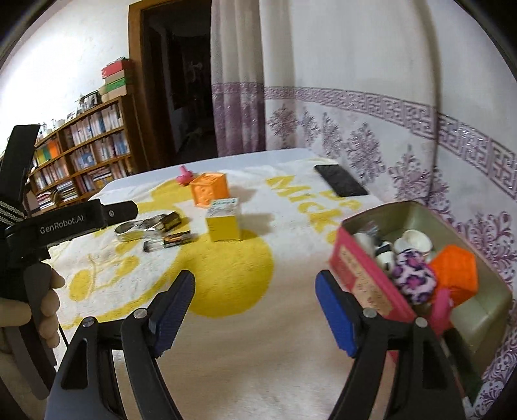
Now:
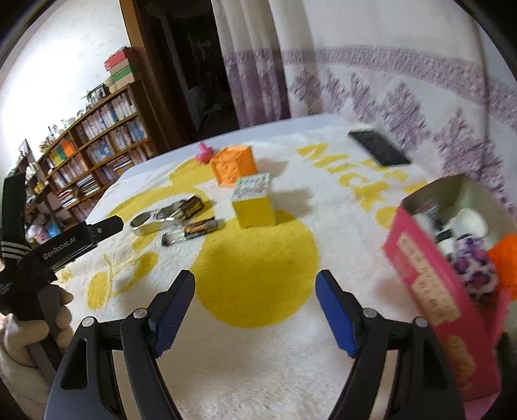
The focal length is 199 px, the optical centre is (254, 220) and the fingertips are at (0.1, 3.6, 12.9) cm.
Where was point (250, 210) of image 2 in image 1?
[220, 227]
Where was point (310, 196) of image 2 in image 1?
[271, 219]
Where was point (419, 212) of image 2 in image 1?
[362, 231]
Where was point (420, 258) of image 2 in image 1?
[357, 266]
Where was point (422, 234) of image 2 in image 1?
[361, 247]
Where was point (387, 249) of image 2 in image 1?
[332, 262]
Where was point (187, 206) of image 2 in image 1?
[167, 220]
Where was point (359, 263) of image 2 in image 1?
[307, 272]
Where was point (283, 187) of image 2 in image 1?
[250, 211]
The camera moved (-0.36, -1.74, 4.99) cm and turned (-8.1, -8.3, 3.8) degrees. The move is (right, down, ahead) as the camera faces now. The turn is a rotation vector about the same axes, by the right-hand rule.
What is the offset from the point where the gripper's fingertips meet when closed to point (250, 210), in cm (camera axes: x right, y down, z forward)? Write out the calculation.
Same point in image 1: (220, 227)
Lens distortion: too large to triangulate
Depth ≈ 22.7 cm
Right of the camera = (x − centre x) × depth / focal length = (250 − 254) × 22.7 / 199 = -0.5 cm
Down from the camera = (y − centre y) × depth / focal length = (210 − 220) × 22.7 / 199 = -1.1 cm
Offset = (right, down, depth) − fingertips = (-0.5, -1.1, 22.7) − (0.1, 3.6, 12.9) = (-0.6, -4.7, 9.8) cm
Between the fingers? no
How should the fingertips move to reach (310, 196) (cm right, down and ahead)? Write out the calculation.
Same point in image 1: (271, 219)
Lens distortion: too large to triangulate
Depth ≈ 26.4 cm
Right of the camera ≈ 7.7 cm
Down from the camera ≈ -3.3 cm
Offset = (right, down, depth) − fingertips = (7.7, -3.3, 26.4) − (0.1, 3.6, 12.9) = (7.6, -6.9, 13.5) cm
Between the fingers? no
